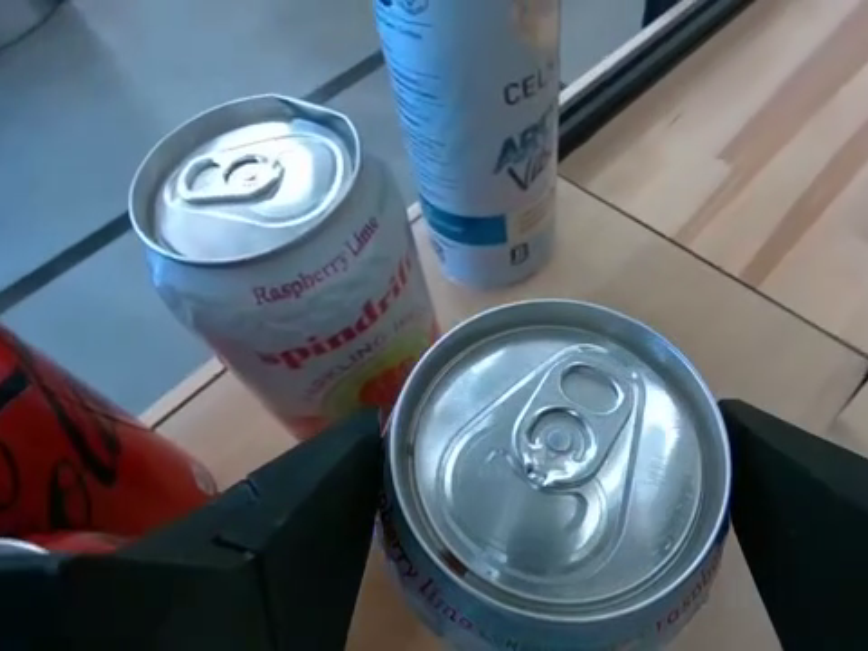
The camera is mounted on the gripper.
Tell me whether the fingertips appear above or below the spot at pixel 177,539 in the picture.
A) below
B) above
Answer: B
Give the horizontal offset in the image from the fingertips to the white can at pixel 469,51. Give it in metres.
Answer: left: 0.018 metres
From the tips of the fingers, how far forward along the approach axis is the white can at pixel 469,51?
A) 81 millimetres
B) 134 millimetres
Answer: A
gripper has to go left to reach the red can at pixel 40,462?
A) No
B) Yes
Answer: B
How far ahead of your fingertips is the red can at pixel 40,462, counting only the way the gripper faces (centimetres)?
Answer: 1.6 centimetres
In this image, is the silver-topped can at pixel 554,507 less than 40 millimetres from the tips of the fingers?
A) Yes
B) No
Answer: A
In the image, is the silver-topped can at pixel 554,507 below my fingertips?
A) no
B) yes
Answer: B
